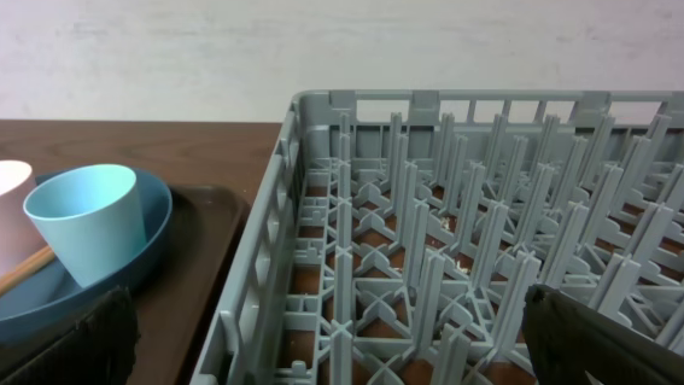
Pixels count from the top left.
**left/right distance from the fingertips to the brown tray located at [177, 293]
Use metres. Answer in a sentence.**
The left/right gap between the gripper fingers and the brown tray measures 0.120 m to the left.

**distance from fingertips to the plate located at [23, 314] (metres)? Answer in a sentence.**
The distance separating the plate from the fingertips is 0.242 m.

**tcp to the brown tray along the approach axis, how far
Use metres. Answer in a sentence.**
The gripper's remaining advance to be level with the brown tray is 0.183 m.

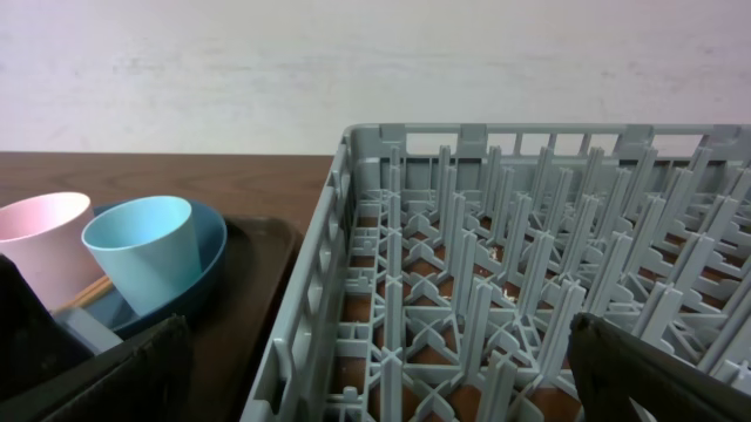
**left/right distance from the fingertips to the brown tray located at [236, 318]
Use metres. Answer in a sentence.**
The left/right gap between the gripper fingers and the brown tray measures 0.118 m to the left.

**distance from fingertips to the plate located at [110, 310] (metres)? Answer in a sentence.**
The distance separating the plate from the fingertips is 0.326 m.

**tcp to the brown tray along the approach axis, how far
Use metres. Answer in a sentence.**
The gripper's remaining advance to be level with the brown tray is 0.186 m.

